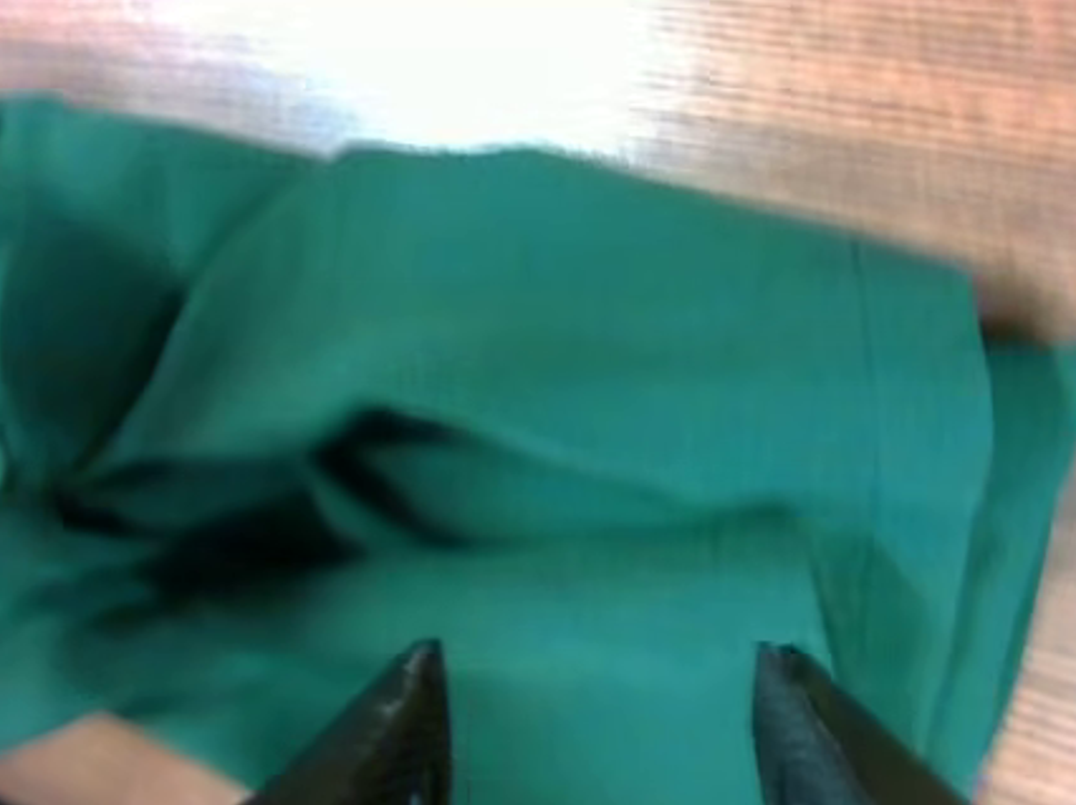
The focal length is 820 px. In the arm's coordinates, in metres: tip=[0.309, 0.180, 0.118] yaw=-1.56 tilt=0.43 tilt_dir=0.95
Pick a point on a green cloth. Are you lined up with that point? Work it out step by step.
Green cloth: at (279, 410)
Spot straight below the gripper: (781, 446)
Offset right in the image ≈ -0.141 m
Offset up in the image ≈ 0.000 m
Image right, in the arm's axes = (cos(yaw), sin(yaw)) = (cos(-1.56), sin(-1.56)) = (0.011, -1.000)
Image up, in the arm's axes = (-sin(yaw), cos(yaw)) = (1.000, 0.011)
Move = offset right × image right + offset up × image up = -0.141 × (0.011, -1.000) + 0.000 × (1.000, 0.011) = (-0.002, 0.141) m
Goal = tip + move = (0.309, 0.180) + (-0.002, 0.141) = (0.307, 0.321) m
Distance to move = √((-0.002)² + 0.141²) = 0.141 m
Lined up (within 0.02 m)? 0.141 ≥ 0.02, so no
